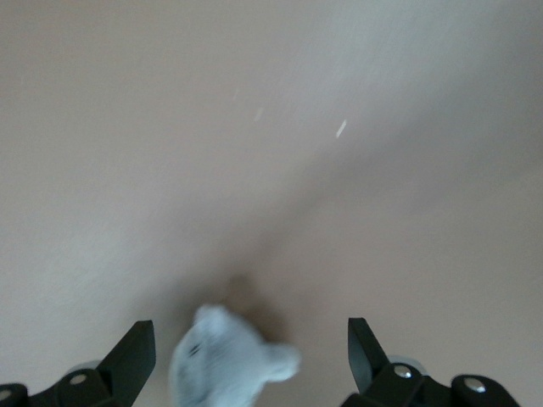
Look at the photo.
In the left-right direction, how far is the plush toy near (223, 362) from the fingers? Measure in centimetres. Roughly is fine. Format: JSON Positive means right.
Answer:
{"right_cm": -3}
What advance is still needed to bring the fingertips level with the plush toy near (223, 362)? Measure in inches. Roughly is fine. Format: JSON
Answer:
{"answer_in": 3}
